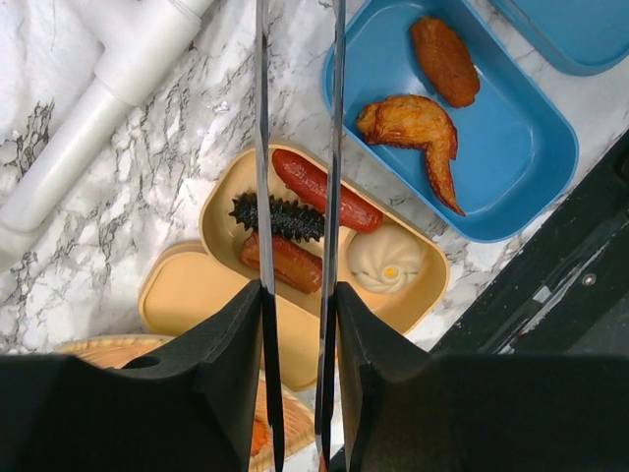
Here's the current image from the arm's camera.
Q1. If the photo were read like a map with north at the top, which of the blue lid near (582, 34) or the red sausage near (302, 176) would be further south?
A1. the red sausage

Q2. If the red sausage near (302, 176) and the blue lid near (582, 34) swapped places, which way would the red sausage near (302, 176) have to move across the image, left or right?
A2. right

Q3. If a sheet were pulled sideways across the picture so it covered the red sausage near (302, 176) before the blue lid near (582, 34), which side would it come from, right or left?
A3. left

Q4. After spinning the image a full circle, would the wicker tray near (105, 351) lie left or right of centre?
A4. left

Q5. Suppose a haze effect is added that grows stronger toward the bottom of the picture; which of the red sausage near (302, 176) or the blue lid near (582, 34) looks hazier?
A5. the red sausage

